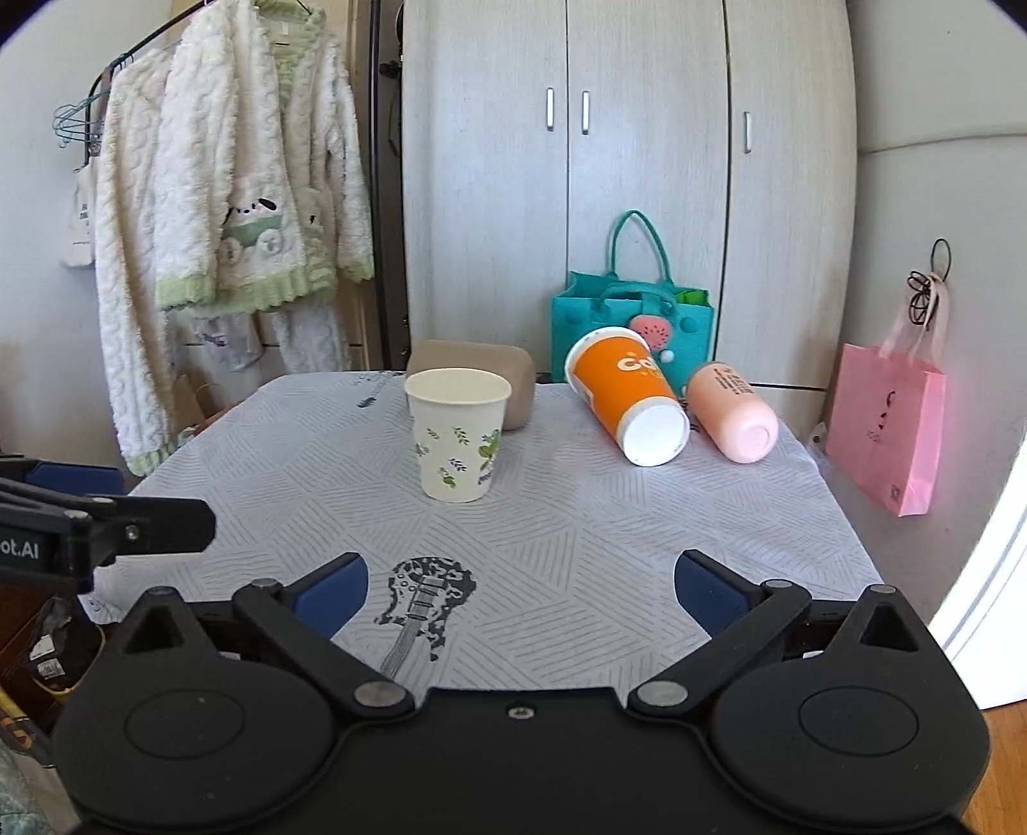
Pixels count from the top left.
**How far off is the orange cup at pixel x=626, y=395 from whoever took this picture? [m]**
about 0.375 meters

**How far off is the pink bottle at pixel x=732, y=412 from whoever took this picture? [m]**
about 0.367 meters

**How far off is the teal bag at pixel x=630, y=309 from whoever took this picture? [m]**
about 0.793 meters

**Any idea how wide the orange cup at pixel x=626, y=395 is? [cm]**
about 6.8 centimeters

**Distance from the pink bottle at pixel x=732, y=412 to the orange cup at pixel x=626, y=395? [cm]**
about 9.2 centimeters

